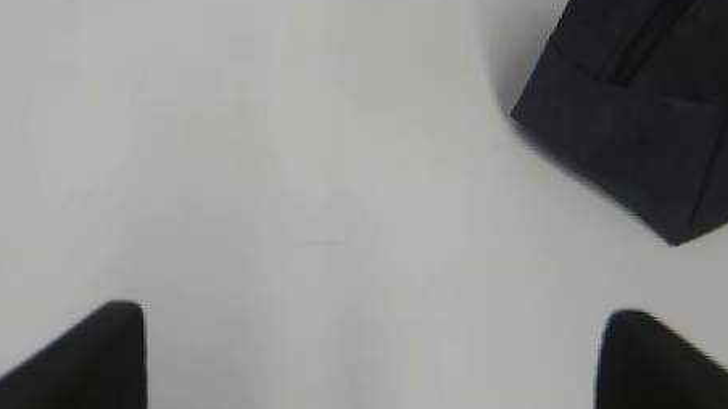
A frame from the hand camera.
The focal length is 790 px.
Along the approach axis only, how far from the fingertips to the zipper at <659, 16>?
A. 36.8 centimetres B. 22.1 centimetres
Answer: B
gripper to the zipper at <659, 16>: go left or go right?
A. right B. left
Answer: A
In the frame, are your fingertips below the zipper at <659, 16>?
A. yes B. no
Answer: A
